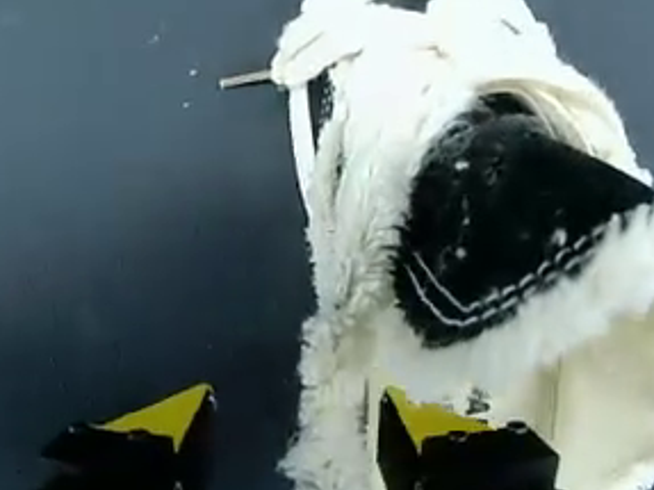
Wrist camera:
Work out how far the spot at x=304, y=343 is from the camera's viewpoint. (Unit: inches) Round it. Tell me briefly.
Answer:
The distance from the camera to the spot at x=304, y=343 is 7 inches.
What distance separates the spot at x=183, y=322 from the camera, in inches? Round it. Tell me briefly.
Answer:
The spot at x=183, y=322 appears at a camera distance of 7 inches.
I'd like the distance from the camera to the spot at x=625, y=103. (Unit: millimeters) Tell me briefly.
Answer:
The distance between the lens and the spot at x=625, y=103 is 180 millimeters.
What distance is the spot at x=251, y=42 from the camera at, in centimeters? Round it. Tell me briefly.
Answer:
The camera is separated from the spot at x=251, y=42 by 18 centimeters.
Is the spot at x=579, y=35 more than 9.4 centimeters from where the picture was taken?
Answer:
Yep.
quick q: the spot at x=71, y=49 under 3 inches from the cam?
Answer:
Nope.
